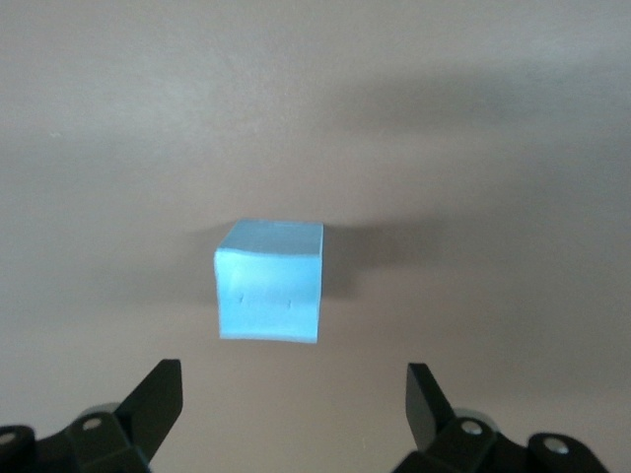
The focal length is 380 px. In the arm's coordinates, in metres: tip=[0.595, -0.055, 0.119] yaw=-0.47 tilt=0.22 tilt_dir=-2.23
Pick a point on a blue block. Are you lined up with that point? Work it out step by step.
Blue block: at (269, 282)
Going straight down, the gripper lands at: (305, 314)
Offset right in the image ≈ -0.019 m
Offset up in the image ≈ 0.020 m
Image right, in the arm's axes = (cos(yaw), sin(yaw)) = (cos(-0.47), sin(-0.47)) = (0.892, -0.453)
Image up, in the arm's axes = (-sin(yaw), cos(yaw)) = (0.453, 0.892)
Move = offset right × image right + offset up × image up = -0.019 × (0.892, -0.453) + 0.020 × (0.453, 0.892) = (-0.008, 0.026) m
Goal = tip + move = (0.595, -0.055) + (-0.008, 0.026) = (0.587, -0.029) m
Distance to move = √((-0.008)² + 0.026²) = 0.027 m
Lined up (within 0.02 m)? 0.027 ≥ 0.02, so no
